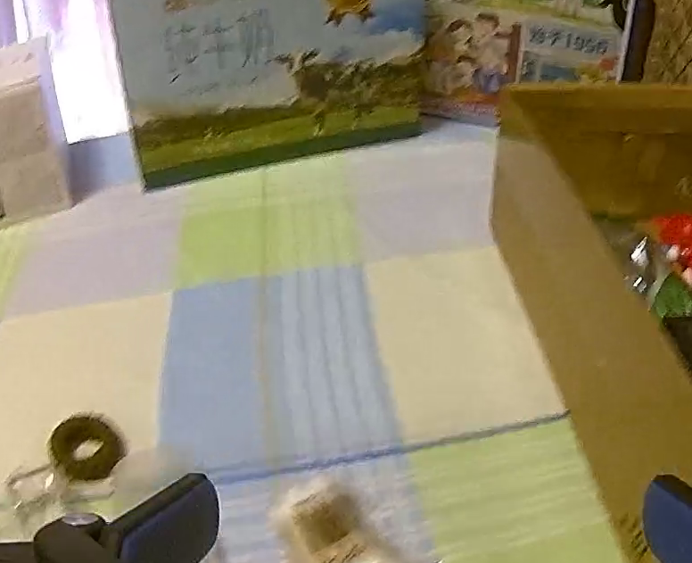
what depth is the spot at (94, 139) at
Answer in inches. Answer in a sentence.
The estimated depth of the spot at (94, 139) from the camera is 27.0 inches.
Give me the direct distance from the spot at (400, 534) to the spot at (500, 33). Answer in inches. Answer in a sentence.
In the real scene, the spot at (400, 534) and the spot at (500, 33) are separated by 18.8 inches, point to point.
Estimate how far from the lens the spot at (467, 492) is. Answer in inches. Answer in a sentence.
Measured from the camera, the spot at (467, 492) is 13.8 inches away.
